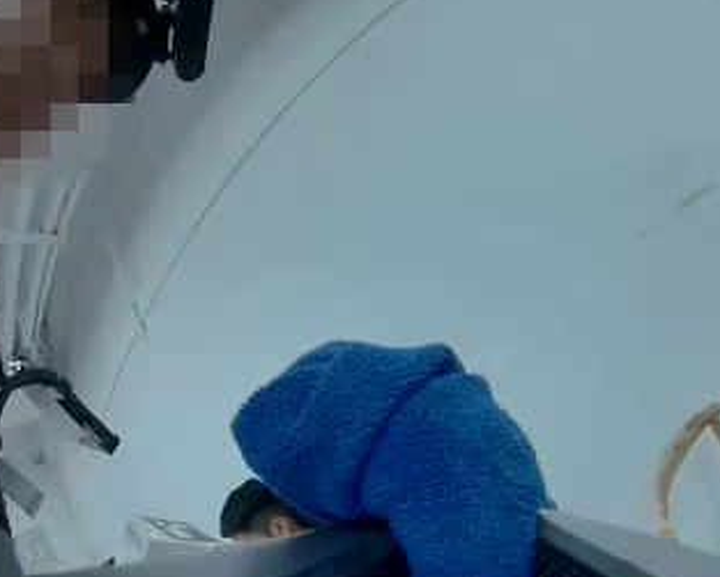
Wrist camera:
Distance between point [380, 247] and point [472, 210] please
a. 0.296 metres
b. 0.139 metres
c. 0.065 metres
a. 0.296 metres

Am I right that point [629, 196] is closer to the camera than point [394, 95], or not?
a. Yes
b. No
a. Yes

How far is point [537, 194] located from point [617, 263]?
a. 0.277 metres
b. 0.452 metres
a. 0.277 metres

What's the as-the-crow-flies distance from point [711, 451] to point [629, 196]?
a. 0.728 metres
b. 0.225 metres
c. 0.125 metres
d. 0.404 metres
a. 0.728 metres

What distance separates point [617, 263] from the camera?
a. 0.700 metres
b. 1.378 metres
a. 0.700 metres

